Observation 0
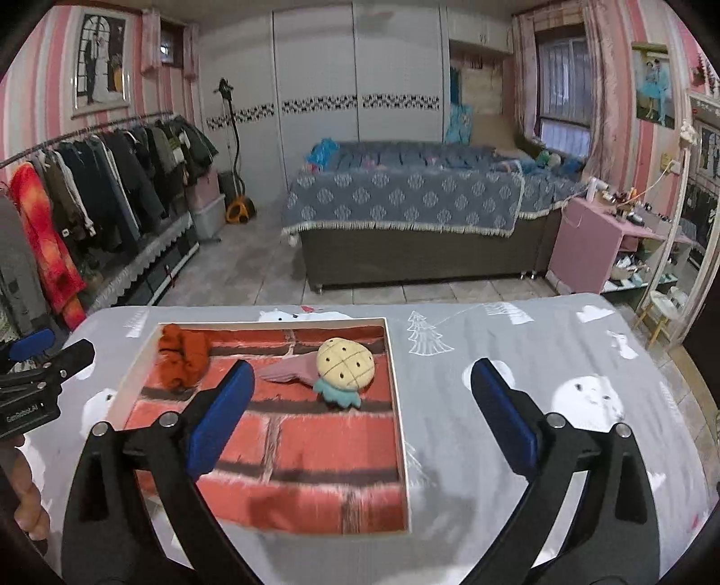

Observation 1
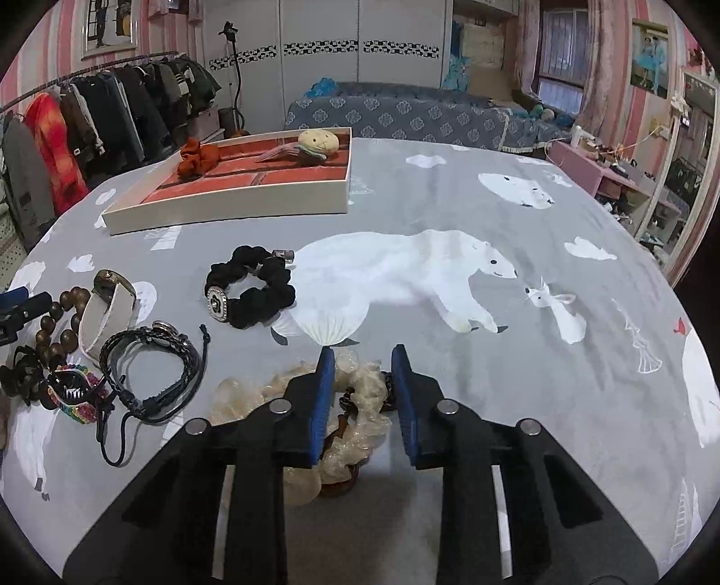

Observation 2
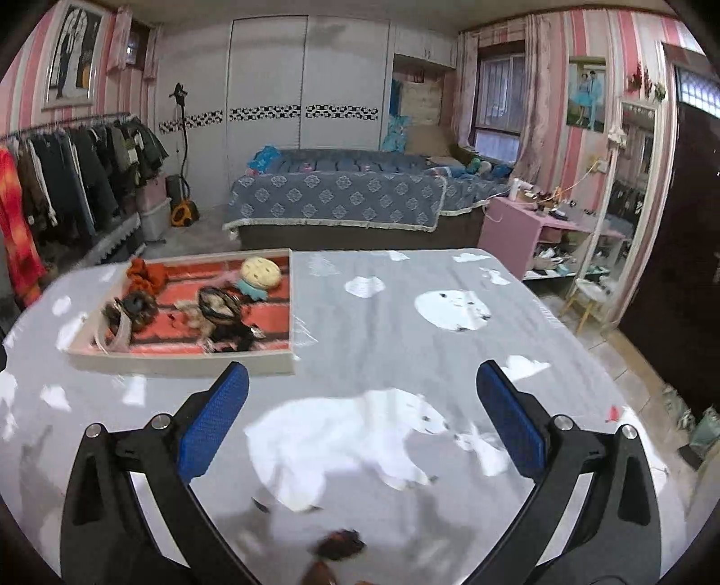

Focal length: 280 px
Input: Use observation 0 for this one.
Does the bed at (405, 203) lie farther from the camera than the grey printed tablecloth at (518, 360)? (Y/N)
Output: Y
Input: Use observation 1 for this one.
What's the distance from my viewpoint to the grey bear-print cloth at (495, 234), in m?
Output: The grey bear-print cloth at (495, 234) sits 0.24 meters from the camera.
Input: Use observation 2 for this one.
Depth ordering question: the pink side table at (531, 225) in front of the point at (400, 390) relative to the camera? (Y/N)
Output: N
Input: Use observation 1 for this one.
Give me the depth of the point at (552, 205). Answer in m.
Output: The distance between the lens and the point at (552, 205) is 0.29 meters.
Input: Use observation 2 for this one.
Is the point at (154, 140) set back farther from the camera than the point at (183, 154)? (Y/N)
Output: N
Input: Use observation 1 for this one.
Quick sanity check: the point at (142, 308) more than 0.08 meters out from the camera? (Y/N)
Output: Y
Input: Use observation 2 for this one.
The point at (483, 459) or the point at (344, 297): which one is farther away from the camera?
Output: Of the point at (483, 459) and the point at (344, 297), the one farther from the camera is the point at (344, 297).
